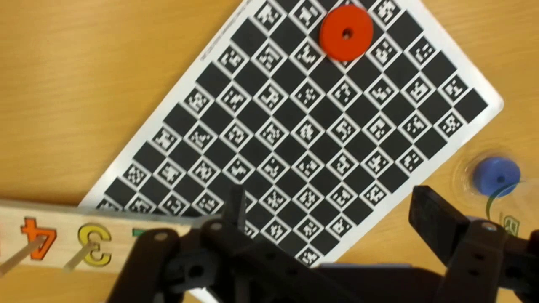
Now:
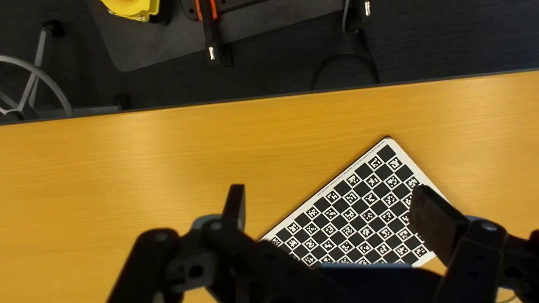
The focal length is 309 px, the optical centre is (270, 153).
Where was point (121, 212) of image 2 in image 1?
out of view
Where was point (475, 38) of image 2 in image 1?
out of view
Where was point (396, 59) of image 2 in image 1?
out of view
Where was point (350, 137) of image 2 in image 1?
out of view
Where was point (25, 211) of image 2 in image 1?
out of view
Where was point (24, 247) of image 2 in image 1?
out of view
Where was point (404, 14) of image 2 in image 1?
out of view
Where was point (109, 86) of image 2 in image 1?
out of view
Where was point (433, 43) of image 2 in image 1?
out of view
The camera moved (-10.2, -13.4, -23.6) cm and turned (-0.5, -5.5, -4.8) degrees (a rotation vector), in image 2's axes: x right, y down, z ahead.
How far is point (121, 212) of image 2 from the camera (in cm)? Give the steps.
Match in image 1: out of view, so can't triangulate
Estimated depth ≈ 50.3 cm
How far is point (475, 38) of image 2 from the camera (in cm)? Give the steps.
Match in image 1: out of view, so can't triangulate
Estimated depth ≈ 115.1 cm
